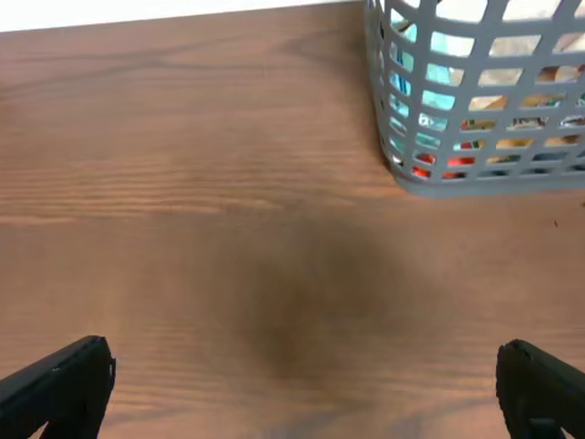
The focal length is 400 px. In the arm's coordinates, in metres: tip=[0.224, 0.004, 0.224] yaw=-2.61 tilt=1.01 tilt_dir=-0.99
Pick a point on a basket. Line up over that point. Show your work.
Basket: at (522, 122)
Where the gripper would land: (322, 431)
Gap right in the picture ≈ 0.154 m
Gap up in the picture ≈ 0.198 m
Picture right, in the arm's axes = (cos(yaw), sin(yaw)) = (cos(-2.61), sin(-2.61)) = (-0.862, -0.507)
Picture up, in the arm's axes = (-sin(yaw), cos(yaw)) = (0.507, -0.862)
Move = gap right * picture right + gap up * picture up = 0.154 * (-0.862, -0.507) + 0.198 * (0.507, -0.862) = (-0.032, -0.249) m
New position = tip + move = (0.224, 0.004) + (-0.032, -0.249) = (0.192, -0.245) m
Length of the move = sqrt((-0.032)^2 + (-0.249)^2) = 0.251 m
Lined up before moving (within 0.02 m)? 0.251 >= 0.02, so no
